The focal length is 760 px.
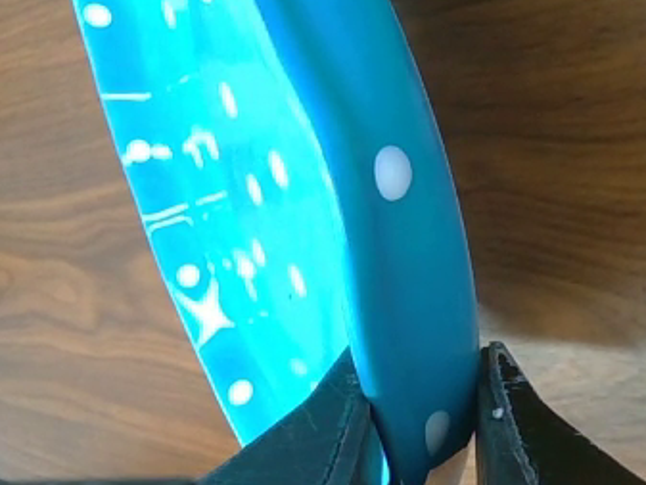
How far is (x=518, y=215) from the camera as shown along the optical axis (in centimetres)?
24.3

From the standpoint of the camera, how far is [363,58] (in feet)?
0.35

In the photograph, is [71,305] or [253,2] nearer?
[253,2]

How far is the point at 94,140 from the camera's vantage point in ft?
1.36

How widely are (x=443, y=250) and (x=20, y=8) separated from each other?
0.39 metres

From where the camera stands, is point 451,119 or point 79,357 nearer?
point 451,119

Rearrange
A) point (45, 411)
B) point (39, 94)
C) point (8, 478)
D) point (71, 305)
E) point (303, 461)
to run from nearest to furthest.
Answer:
point (303, 461)
point (39, 94)
point (71, 305)
point (45, 411)
point (8, 478)

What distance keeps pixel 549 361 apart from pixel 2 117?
1.221ft

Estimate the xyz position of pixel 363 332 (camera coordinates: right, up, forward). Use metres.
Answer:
(0.006, -0.013, 0.106)

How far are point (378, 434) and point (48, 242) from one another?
425 millimetres

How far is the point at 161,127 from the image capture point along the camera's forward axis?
251 millimetres

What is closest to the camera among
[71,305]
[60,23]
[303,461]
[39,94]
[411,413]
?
[303,461]

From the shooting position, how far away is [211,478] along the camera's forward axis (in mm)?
83

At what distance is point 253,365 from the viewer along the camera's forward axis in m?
0.25

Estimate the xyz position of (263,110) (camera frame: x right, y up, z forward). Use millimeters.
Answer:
(-16, 37, 215)

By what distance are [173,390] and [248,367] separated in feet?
0.64

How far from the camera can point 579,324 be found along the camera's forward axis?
0.24 metres

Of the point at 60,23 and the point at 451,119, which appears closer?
the point at 451,119

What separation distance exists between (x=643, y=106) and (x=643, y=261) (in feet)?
0.15

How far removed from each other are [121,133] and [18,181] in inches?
10.26

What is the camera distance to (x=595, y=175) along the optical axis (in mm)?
220

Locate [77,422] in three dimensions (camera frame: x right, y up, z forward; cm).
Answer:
(-16.1, -12.1, 52.8)

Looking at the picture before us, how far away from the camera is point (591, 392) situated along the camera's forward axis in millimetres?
240
